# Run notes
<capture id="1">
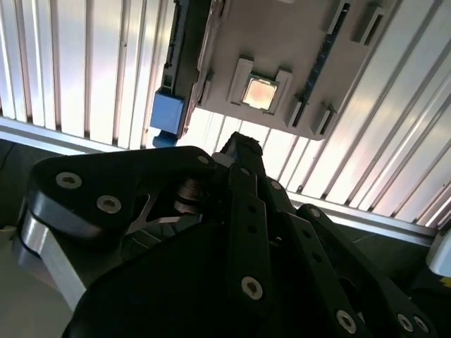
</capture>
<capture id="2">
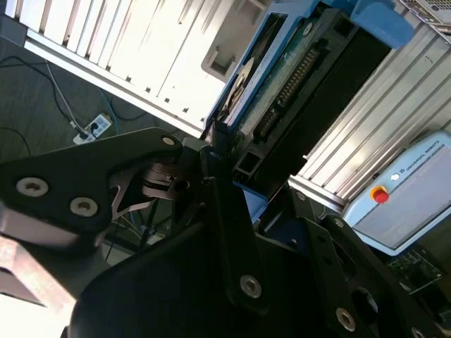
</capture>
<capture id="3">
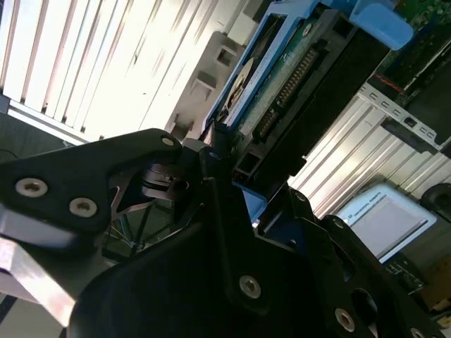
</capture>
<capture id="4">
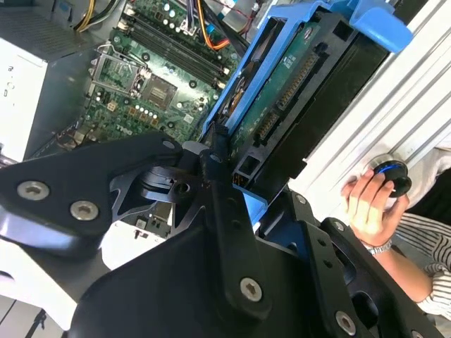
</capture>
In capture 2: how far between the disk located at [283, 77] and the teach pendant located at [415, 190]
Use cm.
64.9cm

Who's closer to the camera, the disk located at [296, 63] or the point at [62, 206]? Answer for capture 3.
the point at [62, 206]

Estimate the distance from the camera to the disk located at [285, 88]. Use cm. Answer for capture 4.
11.1cm

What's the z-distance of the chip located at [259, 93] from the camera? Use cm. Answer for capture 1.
32.9cm

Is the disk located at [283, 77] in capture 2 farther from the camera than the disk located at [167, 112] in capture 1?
no

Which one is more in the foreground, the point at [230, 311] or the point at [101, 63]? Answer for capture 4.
the point at [230, 311]

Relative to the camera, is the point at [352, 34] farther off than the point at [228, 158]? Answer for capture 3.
no

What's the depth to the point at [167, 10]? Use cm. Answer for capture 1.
30.7cm

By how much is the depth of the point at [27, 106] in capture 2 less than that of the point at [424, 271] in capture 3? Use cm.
67.7cm

